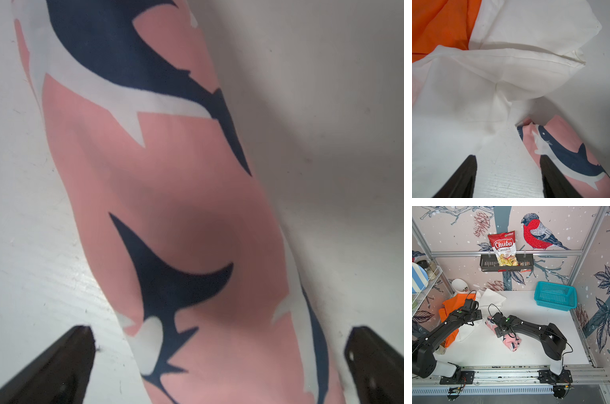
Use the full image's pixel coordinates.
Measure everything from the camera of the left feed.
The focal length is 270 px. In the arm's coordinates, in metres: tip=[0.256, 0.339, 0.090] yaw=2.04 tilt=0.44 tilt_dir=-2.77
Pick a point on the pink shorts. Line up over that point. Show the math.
Pink shorts: at (187, 198)
Spot straight below the gripper: (216, 312)
Offset right in the image ≈ -0.013 m
Offset up in the image ≈ 0.046 m
Image right, in the arm's axes = (cos(yaw), sin(yaw)) = (cos(2.04), sin(2.04)) = (-0.452, 0.892)
Image up, in the arm's axes = (-sin(yaw), cos(yaw)) = (-0.892, -0.452)
Move = offset right · image right + offset up · image up = -0.013 · (-0.452, 0.892) + 0.046 · (-0.892, -0.452) = (-0.035, -0.032) m
Target = tip + move = (0.256, 0.339) + (-0.035, -0.032) = (0.221, 0.307) m
Length of the move = √((-0.035)² + (-0.032)²) = 0.047 m
Lined up to begin with (within 0.02 m)? 0.047 ≥ 0.02, so no
